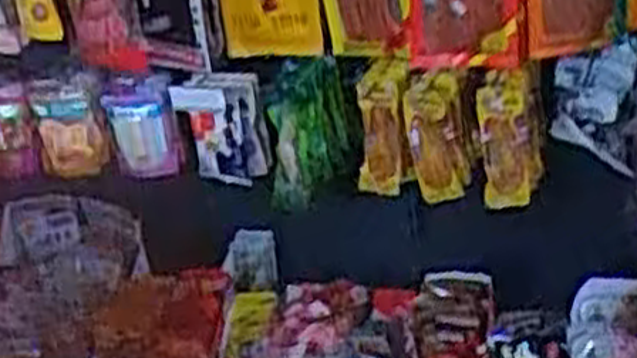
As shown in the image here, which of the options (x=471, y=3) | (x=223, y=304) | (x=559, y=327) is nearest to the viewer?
(x=471, y=3)

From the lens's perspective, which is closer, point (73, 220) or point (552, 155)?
point (552, 155)

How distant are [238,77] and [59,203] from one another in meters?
0.554

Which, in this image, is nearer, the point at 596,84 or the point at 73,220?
the point at 596,84

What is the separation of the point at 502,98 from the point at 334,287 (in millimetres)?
423

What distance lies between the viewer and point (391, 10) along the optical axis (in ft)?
5.113

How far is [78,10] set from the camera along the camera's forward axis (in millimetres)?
1879

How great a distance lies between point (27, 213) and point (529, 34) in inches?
39.88

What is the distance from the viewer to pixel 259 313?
6.387 feet

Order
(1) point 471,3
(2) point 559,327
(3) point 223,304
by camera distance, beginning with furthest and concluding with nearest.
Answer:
(3) point 223,304, (2) point 559,327, (1) point 471,3

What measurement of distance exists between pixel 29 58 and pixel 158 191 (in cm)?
30.7

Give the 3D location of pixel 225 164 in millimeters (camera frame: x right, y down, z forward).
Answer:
(-153, -24, 1896)

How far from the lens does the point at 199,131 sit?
1838mm

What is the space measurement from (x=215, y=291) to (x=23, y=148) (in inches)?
16.63

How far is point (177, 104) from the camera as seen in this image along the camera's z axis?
182.8cm

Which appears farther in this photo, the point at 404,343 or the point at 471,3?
the point at 404,343

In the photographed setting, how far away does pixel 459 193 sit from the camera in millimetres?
1762

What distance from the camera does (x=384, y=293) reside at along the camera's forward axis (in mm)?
1847

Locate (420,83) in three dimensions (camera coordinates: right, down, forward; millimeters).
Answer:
(148, -140, 1658)

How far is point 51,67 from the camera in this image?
1.880 metres

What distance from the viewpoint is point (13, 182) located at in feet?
6.983

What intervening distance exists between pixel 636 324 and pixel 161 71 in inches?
32.96

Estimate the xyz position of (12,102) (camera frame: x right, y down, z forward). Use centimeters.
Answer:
(-52.0, -12.9, 197.9)
